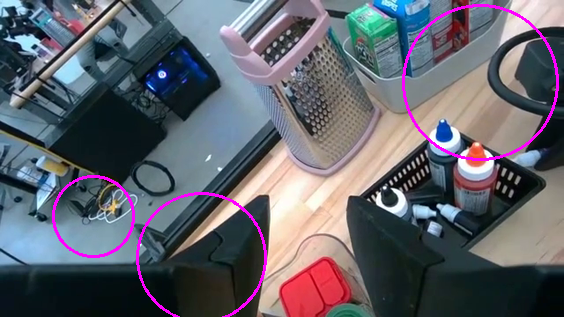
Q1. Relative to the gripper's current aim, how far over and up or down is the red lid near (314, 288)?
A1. Right: 19 millimetres, down: 151 millimetres.

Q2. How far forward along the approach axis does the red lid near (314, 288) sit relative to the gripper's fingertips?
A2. 117 millimetres.

